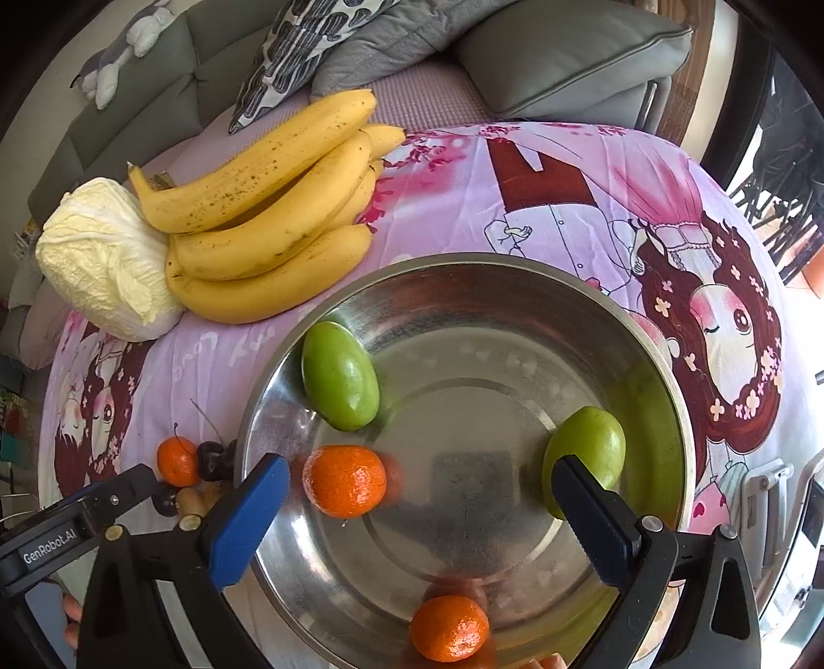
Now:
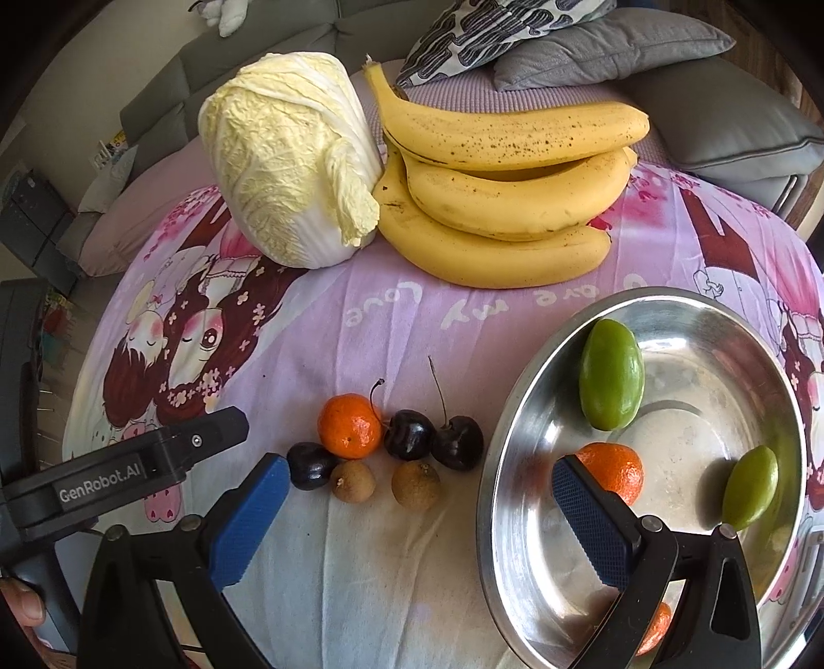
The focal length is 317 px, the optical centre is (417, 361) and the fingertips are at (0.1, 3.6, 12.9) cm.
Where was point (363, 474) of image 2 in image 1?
[190, 497]
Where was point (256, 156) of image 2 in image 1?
[70, 283]
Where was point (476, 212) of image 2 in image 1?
[217, 264]
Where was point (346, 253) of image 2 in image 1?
[168, 321]
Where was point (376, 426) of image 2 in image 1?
[190, 458]
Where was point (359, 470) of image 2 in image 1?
[187, 495]
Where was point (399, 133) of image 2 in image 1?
[155, 221]
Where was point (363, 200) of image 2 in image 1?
[135, 291]
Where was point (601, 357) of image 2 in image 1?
[310, 365]
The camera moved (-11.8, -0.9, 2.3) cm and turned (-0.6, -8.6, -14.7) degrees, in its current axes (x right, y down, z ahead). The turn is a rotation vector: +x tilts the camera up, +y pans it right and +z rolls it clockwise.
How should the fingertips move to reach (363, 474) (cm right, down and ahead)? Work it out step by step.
In image 1: (190, 497)
Lens distortion: too large to triangulate
Estimated depth: about 16.1 cm
Right of the camera: about -3.0 cm
Down from the camera: about 6.0 cm
Offset = (right, down, depth) - fingertips = (-3.0, 6.0, 16.1) - (0.1, 3.6, 12.9) = (-3.1, 2.4, 3.2) cm
Between the fingers? no
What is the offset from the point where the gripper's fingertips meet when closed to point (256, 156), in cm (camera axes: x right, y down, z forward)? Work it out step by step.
In image 1: (70, 283)
Lens distortion: too large to triangulate
Estimated depth: about 11.9 cm
Right of the camera: about -8.1 cm
Down from the camera: about -10.4 cm
Offset = (right, down, depth) - fingertips = (-8.1, -10.4, 11.9) - (0.1, 3.6, 12.9) = (-8.2, -14.0, -1.0) cm
Between the fingers? no
